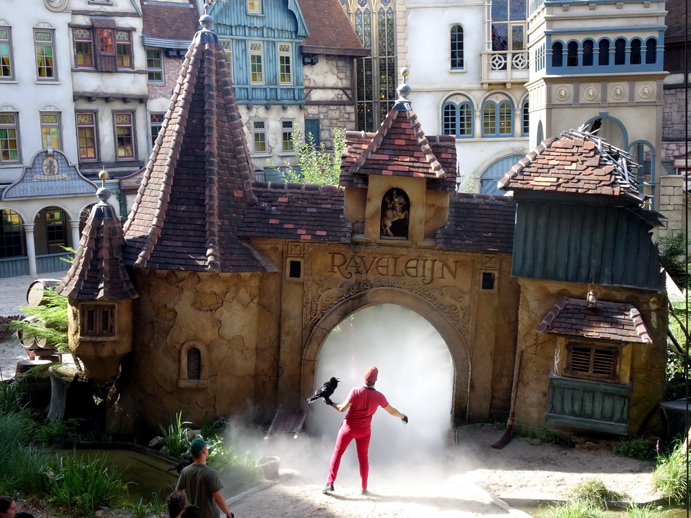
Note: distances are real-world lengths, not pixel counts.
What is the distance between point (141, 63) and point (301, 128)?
7004mm

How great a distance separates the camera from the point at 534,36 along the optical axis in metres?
26.9

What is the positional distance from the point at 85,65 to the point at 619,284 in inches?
901

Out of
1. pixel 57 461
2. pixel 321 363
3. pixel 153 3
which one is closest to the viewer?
pixel 57 461

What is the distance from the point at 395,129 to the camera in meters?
12.5

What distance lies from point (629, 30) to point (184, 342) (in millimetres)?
18201

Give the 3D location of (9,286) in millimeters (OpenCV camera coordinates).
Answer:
(-10777, 875, 25968)

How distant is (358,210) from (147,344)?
3953 mm

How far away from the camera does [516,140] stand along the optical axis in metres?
33.2

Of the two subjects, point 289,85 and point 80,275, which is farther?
point 289,85

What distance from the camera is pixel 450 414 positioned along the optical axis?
14090 mm

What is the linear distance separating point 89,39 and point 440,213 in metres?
20.7

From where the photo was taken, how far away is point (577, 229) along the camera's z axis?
1189 centimetres

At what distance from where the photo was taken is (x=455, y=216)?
41.4ft

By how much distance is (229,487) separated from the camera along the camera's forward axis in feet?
35.7

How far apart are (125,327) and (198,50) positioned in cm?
465

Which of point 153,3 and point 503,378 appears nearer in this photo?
point 503,378

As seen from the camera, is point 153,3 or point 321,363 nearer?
point 321,363

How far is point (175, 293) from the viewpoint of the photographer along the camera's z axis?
12.6 meters

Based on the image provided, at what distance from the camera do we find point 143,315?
504 inches

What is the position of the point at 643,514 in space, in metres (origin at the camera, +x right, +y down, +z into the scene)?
(3.56, 3.06, 9.68)

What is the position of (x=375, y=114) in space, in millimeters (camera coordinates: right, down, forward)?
(1428, -6956, 38946)

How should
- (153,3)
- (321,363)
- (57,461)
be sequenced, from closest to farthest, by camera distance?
(57,461) < (321,363) < (153,3)
